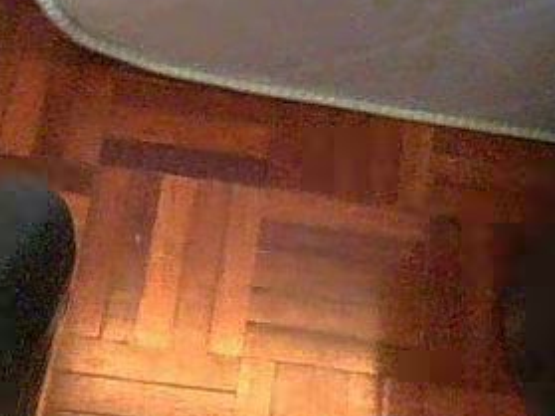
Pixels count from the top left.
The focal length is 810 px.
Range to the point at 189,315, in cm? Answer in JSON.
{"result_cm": 59.5}
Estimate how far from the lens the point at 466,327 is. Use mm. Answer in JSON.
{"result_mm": 601}
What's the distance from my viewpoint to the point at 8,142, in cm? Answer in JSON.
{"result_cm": 61.6}
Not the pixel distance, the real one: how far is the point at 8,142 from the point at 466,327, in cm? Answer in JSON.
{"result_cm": 37.1}
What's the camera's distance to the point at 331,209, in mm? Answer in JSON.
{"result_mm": 616}
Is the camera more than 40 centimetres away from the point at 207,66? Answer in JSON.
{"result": true}
